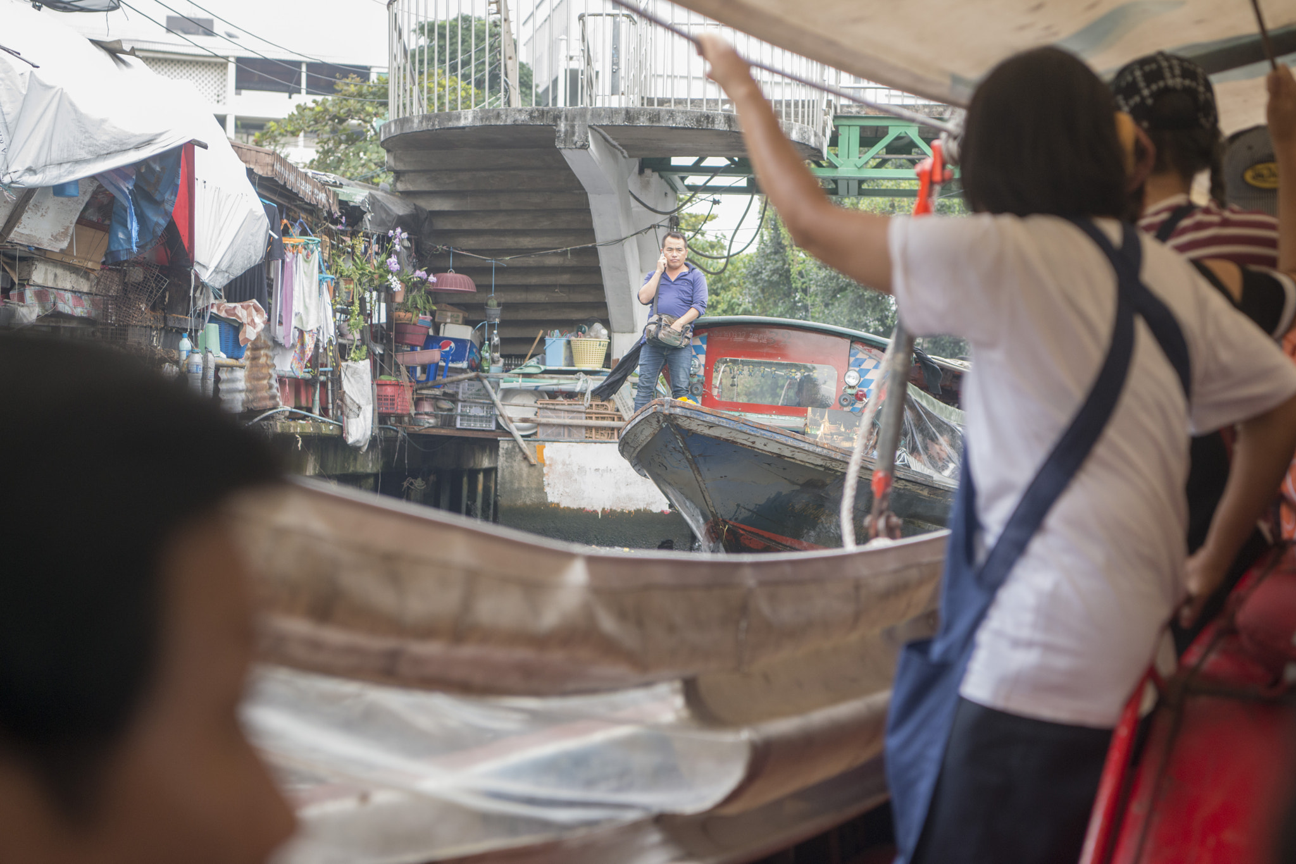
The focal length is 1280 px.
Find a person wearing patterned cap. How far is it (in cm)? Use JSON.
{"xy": [1187, 155], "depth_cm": 390.4}
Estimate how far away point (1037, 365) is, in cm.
344.1
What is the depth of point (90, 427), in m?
2.640
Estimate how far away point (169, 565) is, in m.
2.673
